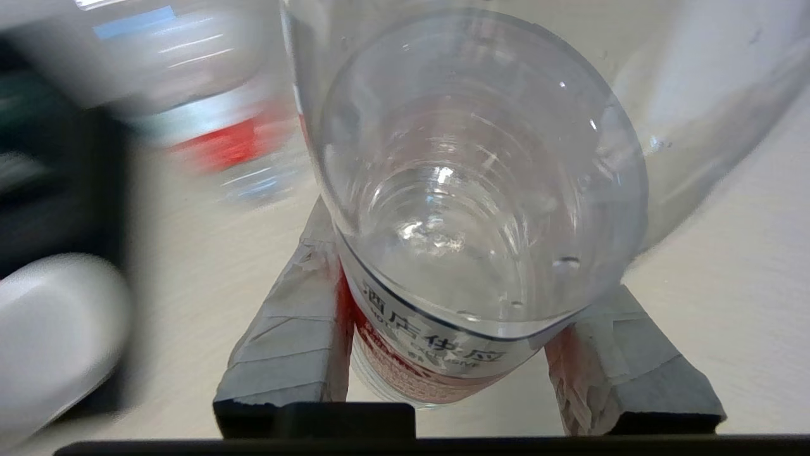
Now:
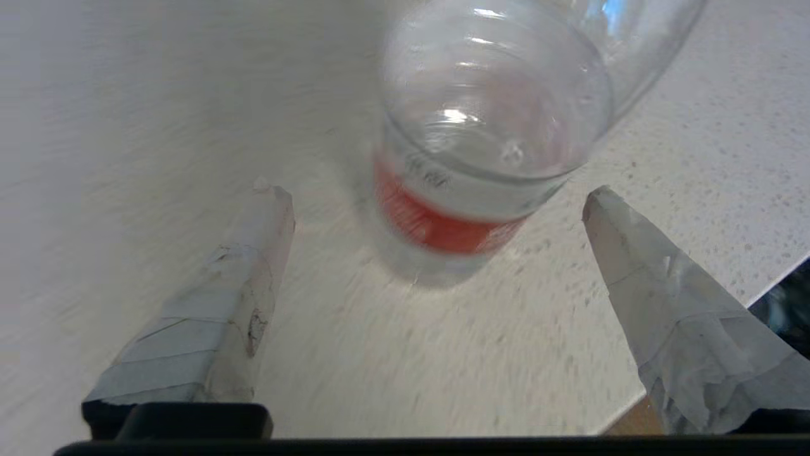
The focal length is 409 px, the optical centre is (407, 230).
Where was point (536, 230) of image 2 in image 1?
[767, 298]
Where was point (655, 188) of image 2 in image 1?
out of view
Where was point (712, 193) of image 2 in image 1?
out of view
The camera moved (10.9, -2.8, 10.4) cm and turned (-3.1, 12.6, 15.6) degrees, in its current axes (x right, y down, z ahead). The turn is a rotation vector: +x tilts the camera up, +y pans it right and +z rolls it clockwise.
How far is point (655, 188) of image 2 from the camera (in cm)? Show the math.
Match in image 1: out of view, so can't triangulate
Depth by eye ≈ 22.7 cm
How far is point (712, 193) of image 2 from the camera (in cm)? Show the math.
Match in image 1: out of view, so can't triangulate
Depth by eye ≈ 23.1 cm
